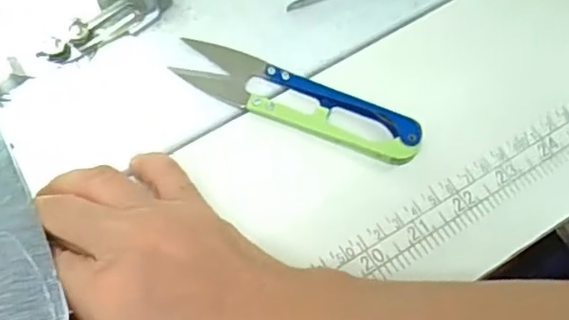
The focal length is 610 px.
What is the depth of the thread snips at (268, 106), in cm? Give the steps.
Opposite edges: (169, 68), (409, 161)
True size ≈ 11.9 cm
Apparent size = √((409 - 169)² + (161 - 68)²) = 257 px
Depth = focal length · true size / apparent size = 610 · 11.9 / 257 = 28.2 cm
